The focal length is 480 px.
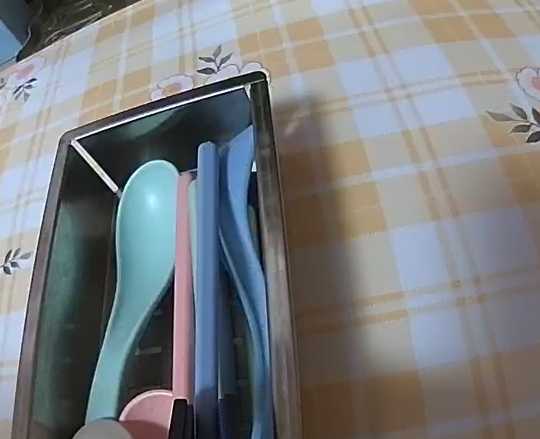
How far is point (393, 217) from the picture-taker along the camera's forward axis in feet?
0.609

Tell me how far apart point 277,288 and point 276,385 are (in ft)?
0.093

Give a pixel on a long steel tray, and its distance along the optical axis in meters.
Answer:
(273,223), 0.149 meters

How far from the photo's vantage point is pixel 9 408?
0.180 metres

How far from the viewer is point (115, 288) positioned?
19.7 cm

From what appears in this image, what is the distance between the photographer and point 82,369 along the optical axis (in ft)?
0.548

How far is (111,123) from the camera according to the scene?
0.201m

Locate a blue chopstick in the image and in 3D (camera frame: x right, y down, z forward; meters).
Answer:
(206, 283), at (-0.020, 0.020, 0.147)

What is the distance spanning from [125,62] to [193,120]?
129mm

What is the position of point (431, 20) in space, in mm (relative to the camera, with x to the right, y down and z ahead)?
(93, -114, 246)

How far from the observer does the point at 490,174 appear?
0.186 meters

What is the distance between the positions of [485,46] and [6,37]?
416 millimetres

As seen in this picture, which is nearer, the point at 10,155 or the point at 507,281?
the point at 507,281

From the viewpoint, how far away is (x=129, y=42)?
0.309 m

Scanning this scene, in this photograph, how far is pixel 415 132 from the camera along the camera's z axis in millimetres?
206

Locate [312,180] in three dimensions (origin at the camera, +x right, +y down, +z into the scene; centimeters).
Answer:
(1.8, -1.7, 20.5)

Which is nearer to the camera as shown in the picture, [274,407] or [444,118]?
[274,407]

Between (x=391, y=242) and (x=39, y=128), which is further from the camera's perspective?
(x=39, y=128)

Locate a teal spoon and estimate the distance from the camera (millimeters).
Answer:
(134, 267), 188 millimeters

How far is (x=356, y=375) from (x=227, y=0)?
25.0 centimetres
